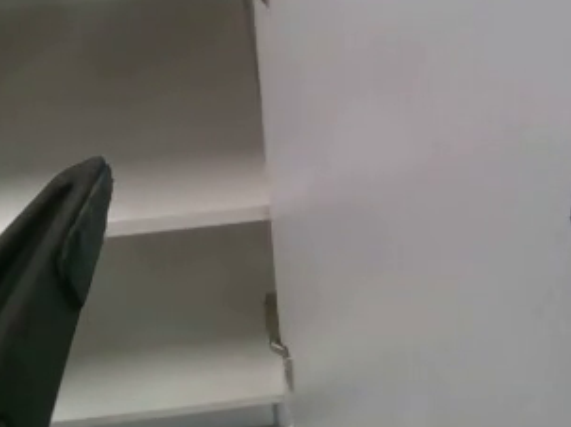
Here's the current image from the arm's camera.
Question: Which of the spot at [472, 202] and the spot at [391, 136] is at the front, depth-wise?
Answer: the spot at [472, 202]

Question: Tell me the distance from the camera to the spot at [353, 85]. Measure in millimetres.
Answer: 258 mm

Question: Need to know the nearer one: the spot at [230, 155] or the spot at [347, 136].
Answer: the spot at [347, 136]

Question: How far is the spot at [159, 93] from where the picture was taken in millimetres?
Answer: 636 mm

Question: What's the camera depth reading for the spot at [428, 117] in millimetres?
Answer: 198 mm

